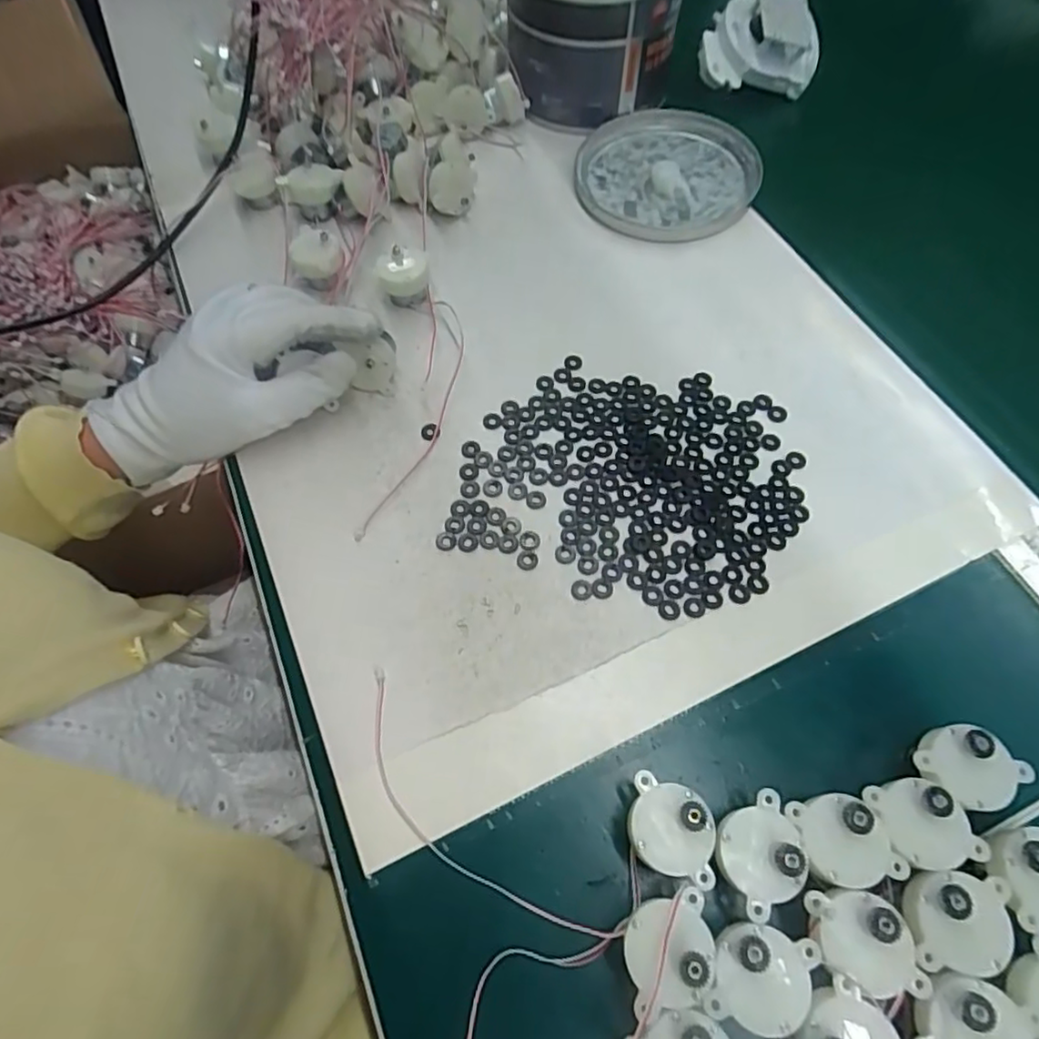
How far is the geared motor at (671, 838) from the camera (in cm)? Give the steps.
Edges: (638, 771), (709, 890)
Physical span ≈ 5.5 cm
Span in pixels = sqrt((709 - 638)^2 + (890 - 771)^2) = 139 px
Focal length ≈ 610 px
Distance from the camera = focal length * physical span / span in pixels = 610 * 5.5 / 139 = 24.1 cm
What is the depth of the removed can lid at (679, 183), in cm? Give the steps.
Edges: (573, 175), (763, 175)
Physical span ≈ 14.0 cm
Span in pixels = 763 - 573 = 190 px
Distance from the camera = focal length * physical span / span in pixels = 610 * 14.0 / 190 = 44.9 cm
